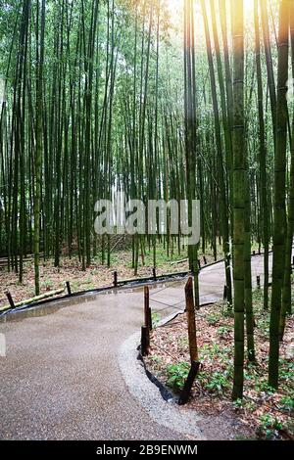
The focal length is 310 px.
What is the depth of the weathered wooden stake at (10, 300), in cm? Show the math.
Edges: (7, 290), (13, 308)
True span ≈ 29.8 cm
Apparent span = √((13 - 7)² + (308 - 290)²) = 19 px
Depth = focal length × true span / apparent span = 310 × 29.8 / 19 = 486.2 cm
